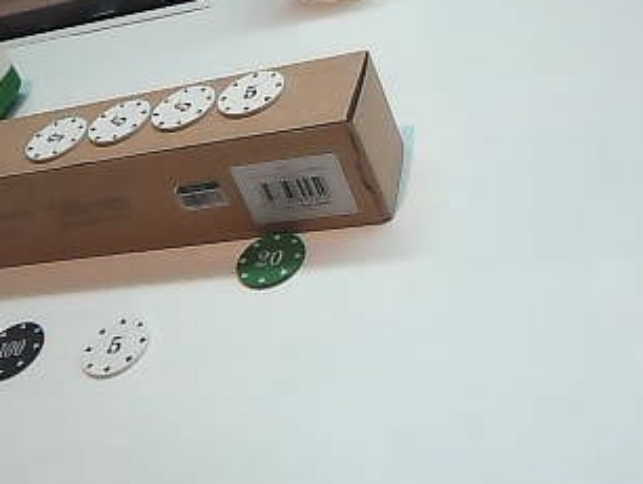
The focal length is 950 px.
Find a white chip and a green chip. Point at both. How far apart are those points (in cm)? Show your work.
White chip: at (61, 133), depth ≈ 55.8 cm
Green chip: at (276, 255), depth ≈ 50.7 cm
Gap across the image ≈ 14.2 cm
Depth gap = 55.8 − 50.7 = 5.1 cm
Total distance = √(gap across the image² + depth gap²) = √(14.2² + 5.1²) = 15.1 cm
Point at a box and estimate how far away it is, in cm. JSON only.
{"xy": [309, 160], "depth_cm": 48.3}
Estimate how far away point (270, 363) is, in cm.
44.9
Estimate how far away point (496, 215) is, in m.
0.470
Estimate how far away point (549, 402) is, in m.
0.377
